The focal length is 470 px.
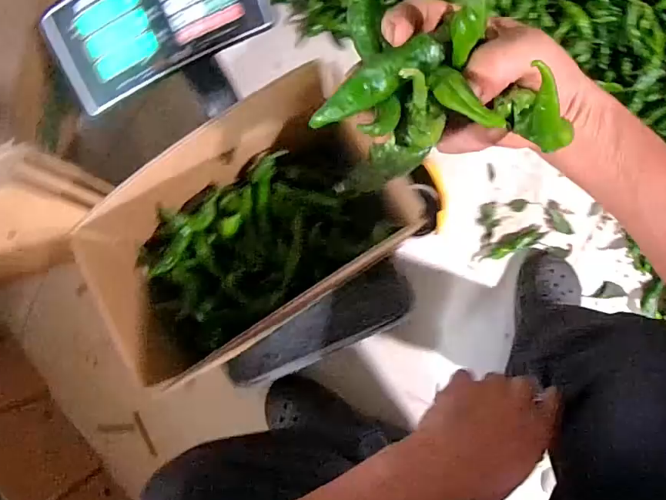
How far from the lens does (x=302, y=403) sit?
67.6 centimetres

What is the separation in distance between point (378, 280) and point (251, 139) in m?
0.268

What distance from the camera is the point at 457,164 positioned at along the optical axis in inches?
28.90

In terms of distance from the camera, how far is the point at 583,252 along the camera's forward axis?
708mm

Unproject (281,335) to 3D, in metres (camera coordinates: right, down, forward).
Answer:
(-0.070, 0.113, 0.627)

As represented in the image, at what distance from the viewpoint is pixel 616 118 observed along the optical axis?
0.256 meters

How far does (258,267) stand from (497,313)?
403 mm

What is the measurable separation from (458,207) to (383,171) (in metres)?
0.470

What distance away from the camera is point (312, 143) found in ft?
1.724

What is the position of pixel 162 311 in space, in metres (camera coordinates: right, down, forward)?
(-0.189, 0.064, 0.489)

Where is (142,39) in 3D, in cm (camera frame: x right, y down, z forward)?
(-21.9, -22.8, 45.4)

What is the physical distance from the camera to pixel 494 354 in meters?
0.705

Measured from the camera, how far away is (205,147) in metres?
0.417

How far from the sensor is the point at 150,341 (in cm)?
48.0

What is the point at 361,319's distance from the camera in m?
0.642
